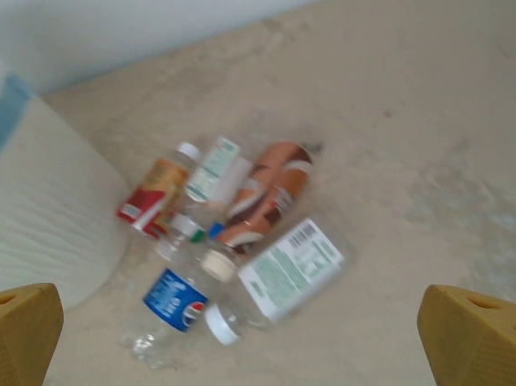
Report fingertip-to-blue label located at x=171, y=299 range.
11.3 in

